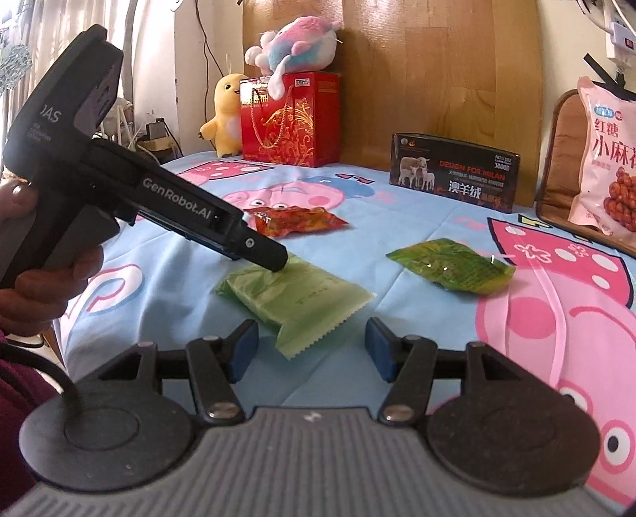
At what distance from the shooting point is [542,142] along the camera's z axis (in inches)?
14.62

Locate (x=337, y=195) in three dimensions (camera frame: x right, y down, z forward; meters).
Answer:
(0.034, -0.081, 0.381)

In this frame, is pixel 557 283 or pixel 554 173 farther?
pixel 554 173

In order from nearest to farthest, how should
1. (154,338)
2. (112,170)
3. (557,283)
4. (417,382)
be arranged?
(417,382)
(112,170)
(154,338)
(557,283)

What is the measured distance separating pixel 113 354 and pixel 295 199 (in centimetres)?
28.3

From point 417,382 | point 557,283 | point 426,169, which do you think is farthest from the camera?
point 426,169

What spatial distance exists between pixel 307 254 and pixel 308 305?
10.2cm

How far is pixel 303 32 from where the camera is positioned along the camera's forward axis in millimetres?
443

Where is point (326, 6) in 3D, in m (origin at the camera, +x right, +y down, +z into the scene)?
(0.033, -0.565, 0.492)

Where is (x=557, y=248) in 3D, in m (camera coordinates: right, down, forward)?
(0.269, -0.009, 0.242)

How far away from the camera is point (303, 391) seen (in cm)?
12.7

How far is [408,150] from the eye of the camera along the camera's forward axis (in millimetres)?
412

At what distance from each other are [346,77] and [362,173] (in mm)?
236

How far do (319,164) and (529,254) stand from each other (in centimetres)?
44.0

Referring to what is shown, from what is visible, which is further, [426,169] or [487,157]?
[426,169]

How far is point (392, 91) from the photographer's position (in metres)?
0.506

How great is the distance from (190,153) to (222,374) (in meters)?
0.905

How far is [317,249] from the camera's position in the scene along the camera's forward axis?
24.7 centimetres

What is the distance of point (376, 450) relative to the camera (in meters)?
0.047

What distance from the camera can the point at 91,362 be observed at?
0.131m

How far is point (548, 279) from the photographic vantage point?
189mm

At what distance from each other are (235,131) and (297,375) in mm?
658
